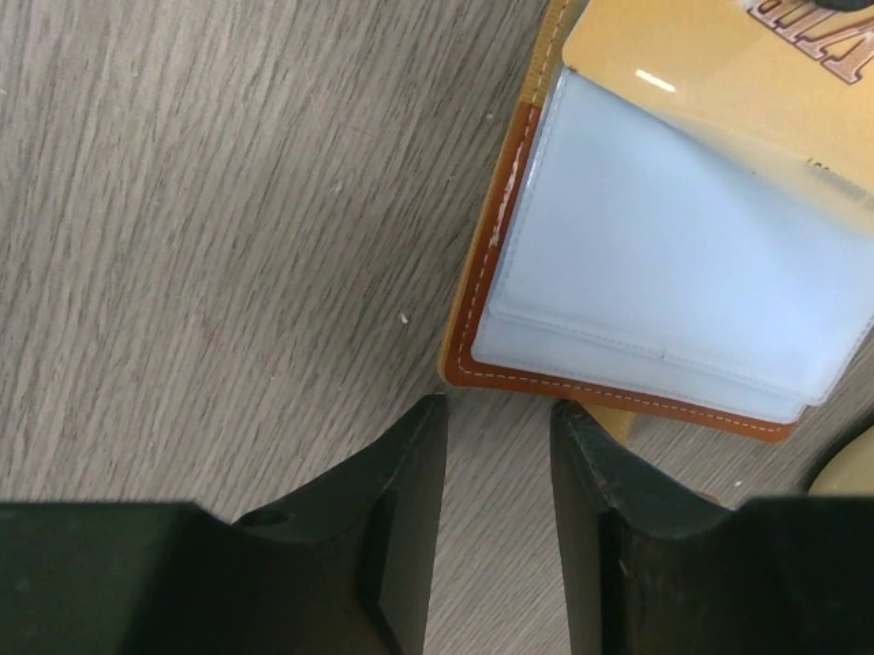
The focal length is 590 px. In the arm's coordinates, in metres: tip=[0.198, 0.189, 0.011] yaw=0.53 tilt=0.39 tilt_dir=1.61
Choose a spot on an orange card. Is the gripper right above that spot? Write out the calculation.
Orange card: pixel (754, 82)
Going straight down, the gripper lands at: (492, 398)
Error right in the image ~ 0.046 m
Error up in the image ~ 0.076 m
Image right, in the arm's axes = (cos(yaw), sin(yaw)) = (cos(0.53), sin(0.53)) = (0.863, 0.506)
Image up, in the arm's axes = (-sin(yaw), cos(yaw)) = (-0.506, 0.863)
Move = error right * image right + error up * image up = 0.046 * (0.863, 0.506) + 0.076 * (-0.506, 0.863) = (0.001, 0.089) m
Target = tip + move = (0.198, 0.189) + (0.001, 0.089) = (0.199, 0.278) m
Length of the move = sqrt(0.001**2 + 0.089**2) = 0.089 m
Lined up (within 0.02 m)? 0.089 >= 0.02, so no
